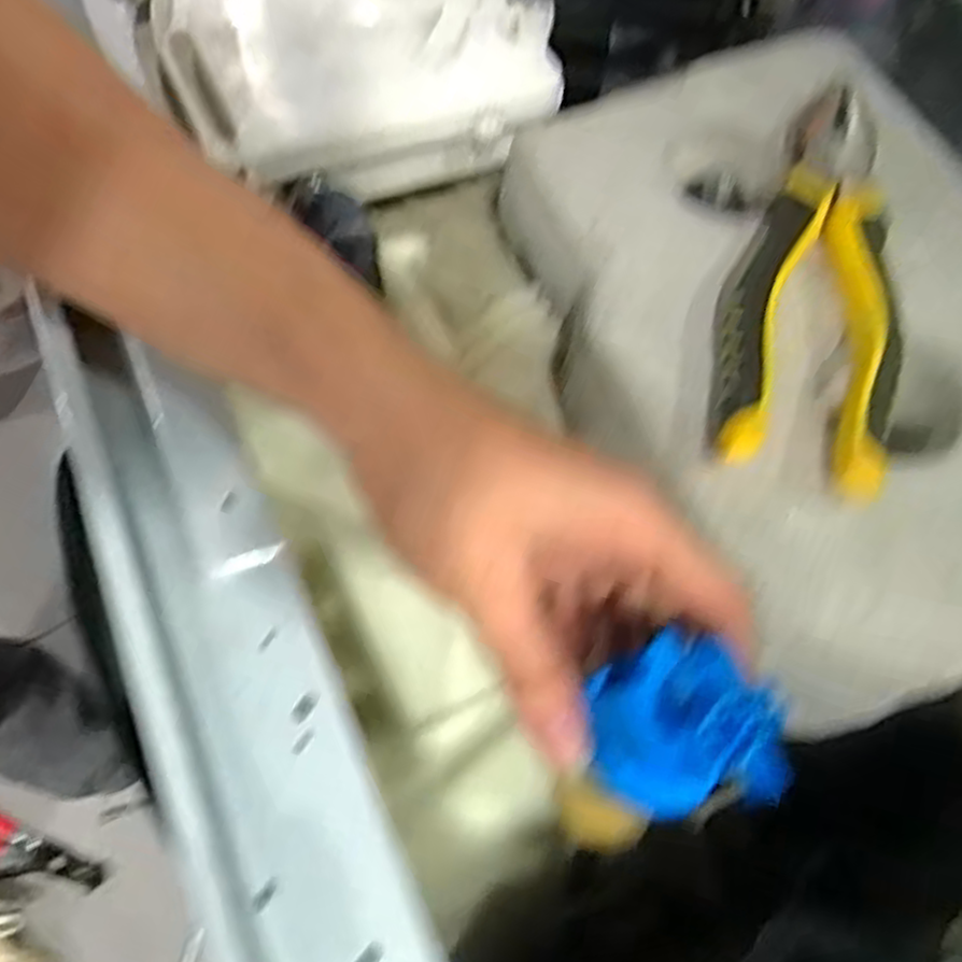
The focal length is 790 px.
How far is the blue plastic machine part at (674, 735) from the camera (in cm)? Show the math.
Edges: (586, 722), (784, 722)
Real span across the line of sight ≈ 5.3 cm
Span in pixels = 784 - 586 = 198 px
Depth = focal length * real span / span in pixels = 790 * 5.3 / 198 = 21.1 cm
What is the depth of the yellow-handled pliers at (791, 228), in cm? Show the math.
Edges: (856, 92), (832, 486)
Real span across the line of sight ≈ 14.5 cm
Span in pixels = sqrt((856 - 832)^2 + (486 - 92)^2) = 395 px
Depth = focal length * real span / span in pixels = 790 * 14.5 / 395 = 29.0 cm
